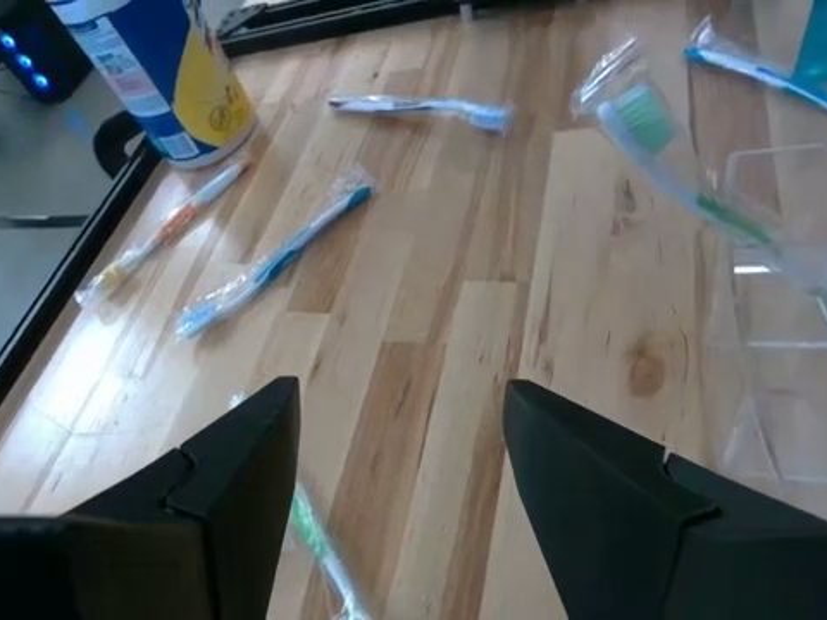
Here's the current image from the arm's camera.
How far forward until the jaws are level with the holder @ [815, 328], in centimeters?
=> 16.0 cm.
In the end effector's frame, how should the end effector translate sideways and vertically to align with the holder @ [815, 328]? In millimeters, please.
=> 220 mm to the right, then 45 mm down.
